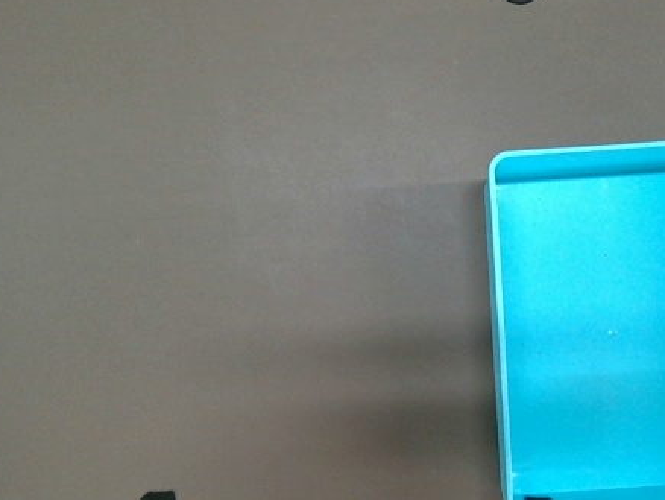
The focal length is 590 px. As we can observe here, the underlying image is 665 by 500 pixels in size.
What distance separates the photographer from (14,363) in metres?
0.586

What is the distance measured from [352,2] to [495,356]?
0.342 m

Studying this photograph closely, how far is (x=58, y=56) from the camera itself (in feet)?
1.892

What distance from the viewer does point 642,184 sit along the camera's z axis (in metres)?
0.510

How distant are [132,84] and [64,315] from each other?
0.225 m

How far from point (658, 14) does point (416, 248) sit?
298 mm

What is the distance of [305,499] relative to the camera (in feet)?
1.812

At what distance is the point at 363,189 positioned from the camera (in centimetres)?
54.3

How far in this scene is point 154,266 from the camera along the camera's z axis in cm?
56.8

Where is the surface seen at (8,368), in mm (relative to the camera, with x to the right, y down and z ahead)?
(-309, 115, 587)

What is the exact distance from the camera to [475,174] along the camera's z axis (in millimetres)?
530

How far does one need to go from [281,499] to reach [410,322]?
8.32 inches

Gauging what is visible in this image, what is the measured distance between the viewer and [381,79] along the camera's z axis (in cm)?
54.0

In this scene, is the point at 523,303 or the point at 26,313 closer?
the point at 523,303

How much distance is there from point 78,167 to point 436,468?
43.7cm

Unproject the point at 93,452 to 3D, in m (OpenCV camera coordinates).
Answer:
(-0.230, 0.196, 0.578)

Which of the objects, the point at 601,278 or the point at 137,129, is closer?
the point at 601,278

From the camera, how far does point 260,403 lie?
557mm

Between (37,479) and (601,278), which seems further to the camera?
(37,479)

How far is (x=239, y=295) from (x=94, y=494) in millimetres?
244

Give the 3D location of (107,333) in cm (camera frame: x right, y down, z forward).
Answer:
(-21.2, 8.0, 57.4)
